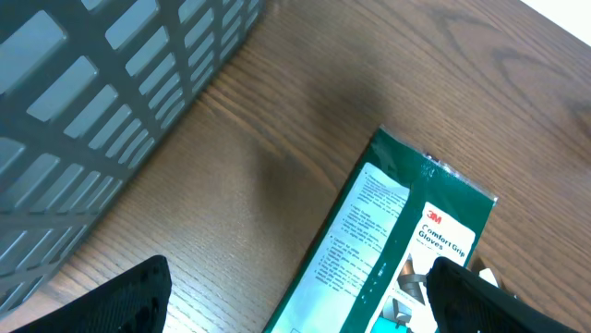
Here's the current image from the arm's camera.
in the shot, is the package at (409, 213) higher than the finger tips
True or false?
True.
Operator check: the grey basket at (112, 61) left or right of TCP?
Left.
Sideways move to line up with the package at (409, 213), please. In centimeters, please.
Right by 10.6 centimeters.
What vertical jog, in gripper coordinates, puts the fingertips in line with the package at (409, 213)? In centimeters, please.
Down by 9.0 centimeters.
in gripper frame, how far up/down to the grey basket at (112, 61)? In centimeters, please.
Up by 5.8 centimeters.
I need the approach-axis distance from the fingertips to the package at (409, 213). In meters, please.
0.163 meters.
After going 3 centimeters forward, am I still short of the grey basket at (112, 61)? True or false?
True.
